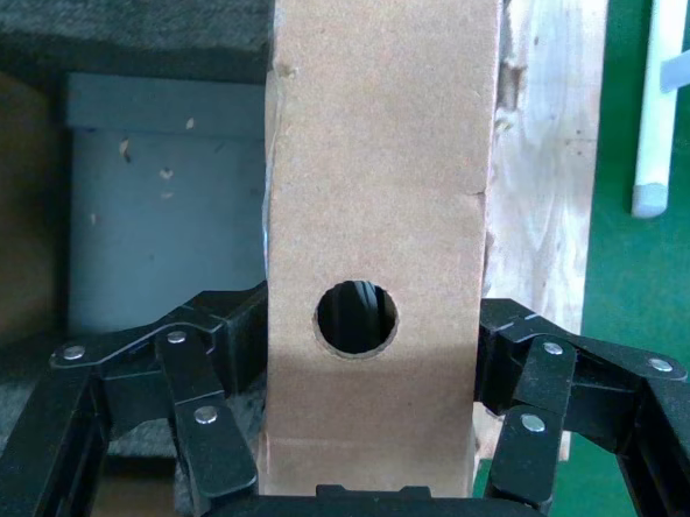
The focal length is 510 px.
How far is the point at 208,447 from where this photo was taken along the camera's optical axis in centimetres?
8.0

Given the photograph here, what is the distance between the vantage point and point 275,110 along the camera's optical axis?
0.379 ft

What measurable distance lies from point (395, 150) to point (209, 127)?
1.039ft

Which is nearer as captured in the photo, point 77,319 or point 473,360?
point 473,360

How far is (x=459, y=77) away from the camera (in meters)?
0.115

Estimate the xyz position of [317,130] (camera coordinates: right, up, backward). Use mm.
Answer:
(-6, 29, -116)

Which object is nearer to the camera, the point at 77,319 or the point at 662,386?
the point at 662,386

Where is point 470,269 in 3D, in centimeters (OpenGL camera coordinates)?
(2.9, -0.3, -12.0)

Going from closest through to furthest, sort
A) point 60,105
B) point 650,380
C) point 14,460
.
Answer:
point 14,460
point 650,380
point 60,105

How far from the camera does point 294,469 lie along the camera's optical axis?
0.414 ft

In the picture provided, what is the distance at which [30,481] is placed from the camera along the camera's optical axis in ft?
0.240

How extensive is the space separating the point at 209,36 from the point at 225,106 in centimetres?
8.4

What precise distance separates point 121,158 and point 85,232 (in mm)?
68

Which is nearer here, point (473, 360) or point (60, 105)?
point (473, 360)

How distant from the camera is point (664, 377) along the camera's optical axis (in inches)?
4.10

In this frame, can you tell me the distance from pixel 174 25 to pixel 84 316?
246 millimetres

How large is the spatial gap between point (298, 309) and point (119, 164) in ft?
1.136

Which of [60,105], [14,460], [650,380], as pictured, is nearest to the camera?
[14,460]

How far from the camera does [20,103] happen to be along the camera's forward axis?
1.309 ft

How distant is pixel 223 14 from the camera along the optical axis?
0.313 meters

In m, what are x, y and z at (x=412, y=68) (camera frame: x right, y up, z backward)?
(0.015, 0.043, -0.114)

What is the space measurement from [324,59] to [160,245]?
1.111 feet

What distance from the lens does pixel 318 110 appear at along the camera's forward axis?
0.379ft
